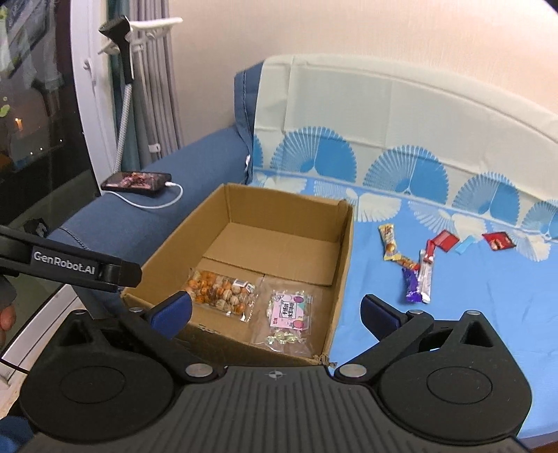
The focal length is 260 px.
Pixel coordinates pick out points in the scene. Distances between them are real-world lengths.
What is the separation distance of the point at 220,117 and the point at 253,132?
0.359 m

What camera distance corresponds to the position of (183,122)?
1103mm

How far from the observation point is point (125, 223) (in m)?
0.418

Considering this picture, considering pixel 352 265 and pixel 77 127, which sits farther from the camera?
pixel 77 127

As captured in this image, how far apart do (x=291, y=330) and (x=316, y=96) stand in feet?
2.115

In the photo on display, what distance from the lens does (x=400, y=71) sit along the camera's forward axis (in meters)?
0.579

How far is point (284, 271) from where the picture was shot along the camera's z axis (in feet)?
1.596

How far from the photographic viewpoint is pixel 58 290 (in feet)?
2.837

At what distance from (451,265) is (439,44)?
2.316ft

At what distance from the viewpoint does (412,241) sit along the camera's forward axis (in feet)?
1.917

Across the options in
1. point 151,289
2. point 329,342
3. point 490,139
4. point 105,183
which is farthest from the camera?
point 490,139

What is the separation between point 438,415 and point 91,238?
48.2 cm

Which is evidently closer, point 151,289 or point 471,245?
point 151,289

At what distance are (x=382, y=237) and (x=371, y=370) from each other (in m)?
0.593

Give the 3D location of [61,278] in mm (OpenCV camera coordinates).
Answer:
(-122, 26, 109)

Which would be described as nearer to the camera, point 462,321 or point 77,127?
point 462,321

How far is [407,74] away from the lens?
1.883 feet

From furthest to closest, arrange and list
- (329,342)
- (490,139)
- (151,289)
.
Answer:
(490,139) → (151,289) → (329,342)

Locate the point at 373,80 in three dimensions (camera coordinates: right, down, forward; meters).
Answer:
(0.277, -0.436, 0.615)

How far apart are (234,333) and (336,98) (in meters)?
0.667

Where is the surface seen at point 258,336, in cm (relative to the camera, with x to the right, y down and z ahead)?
(-2.7, 15.4, 36.9)

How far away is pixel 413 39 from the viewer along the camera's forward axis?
59.0 cm

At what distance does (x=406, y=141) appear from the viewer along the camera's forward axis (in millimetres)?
656
